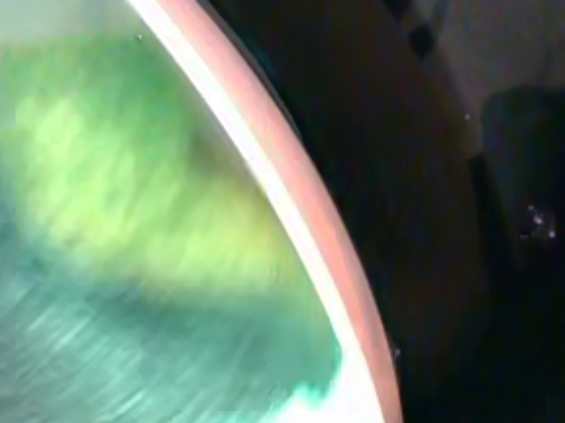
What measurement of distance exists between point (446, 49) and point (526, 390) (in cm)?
4.5

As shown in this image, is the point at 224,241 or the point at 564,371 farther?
the point at 224,241

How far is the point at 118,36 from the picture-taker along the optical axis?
0.308 ft

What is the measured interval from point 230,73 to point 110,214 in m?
0.04

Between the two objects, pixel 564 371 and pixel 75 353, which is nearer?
pixel 564 371

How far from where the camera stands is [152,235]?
0.354 ft

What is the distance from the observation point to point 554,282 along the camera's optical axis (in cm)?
7.2

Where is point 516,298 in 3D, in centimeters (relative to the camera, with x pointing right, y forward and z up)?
(2.9, 7.6, -1.1)

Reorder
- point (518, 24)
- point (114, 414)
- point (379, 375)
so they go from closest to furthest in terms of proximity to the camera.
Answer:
point (518, 24) < point (379, 375) < point (114, 414)

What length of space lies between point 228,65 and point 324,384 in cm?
4.9

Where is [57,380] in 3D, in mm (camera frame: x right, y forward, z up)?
(-43, 131, -34)

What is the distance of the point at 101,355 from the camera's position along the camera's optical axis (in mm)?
123

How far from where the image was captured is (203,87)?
0.09 m

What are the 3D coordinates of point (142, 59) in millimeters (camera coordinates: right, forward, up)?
(-19, 94, 21)

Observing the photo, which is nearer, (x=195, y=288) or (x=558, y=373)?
(x=558, y=373)

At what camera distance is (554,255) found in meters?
0.07

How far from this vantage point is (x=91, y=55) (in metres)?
0.10

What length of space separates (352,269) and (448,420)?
26mm

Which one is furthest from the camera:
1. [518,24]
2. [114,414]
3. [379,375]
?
[114,414]

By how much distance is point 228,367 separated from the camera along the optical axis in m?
0.11

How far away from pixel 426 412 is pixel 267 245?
3.4 centimetres

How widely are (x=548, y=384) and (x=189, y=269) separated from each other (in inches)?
2.30

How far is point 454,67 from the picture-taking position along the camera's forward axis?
2.75 inches
